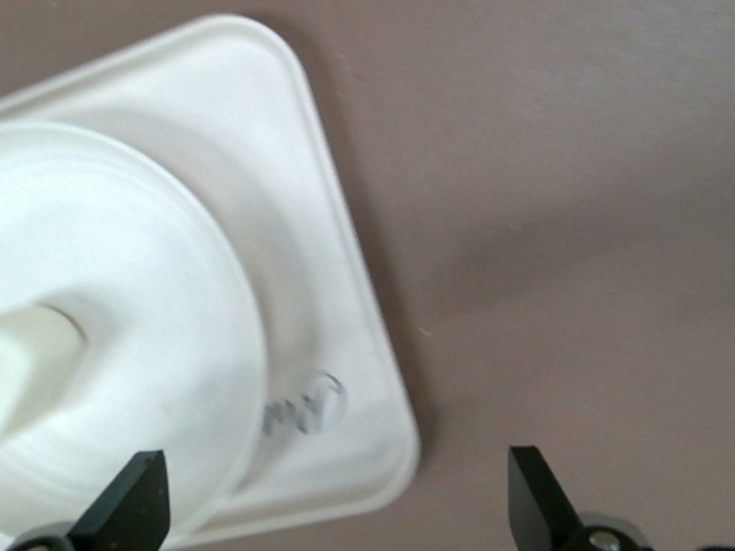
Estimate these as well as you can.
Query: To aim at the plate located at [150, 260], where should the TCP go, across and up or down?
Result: left by 9.0 cm and up by 4.2 cm
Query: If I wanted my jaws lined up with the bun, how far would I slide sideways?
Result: left by 14.7 cm
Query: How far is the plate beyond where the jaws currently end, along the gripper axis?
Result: about 10.3 cm
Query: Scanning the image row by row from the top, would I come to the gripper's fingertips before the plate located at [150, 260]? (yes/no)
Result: no
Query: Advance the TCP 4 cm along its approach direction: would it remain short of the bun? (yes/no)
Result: yes
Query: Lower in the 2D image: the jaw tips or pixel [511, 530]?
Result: pixel [511, 530]
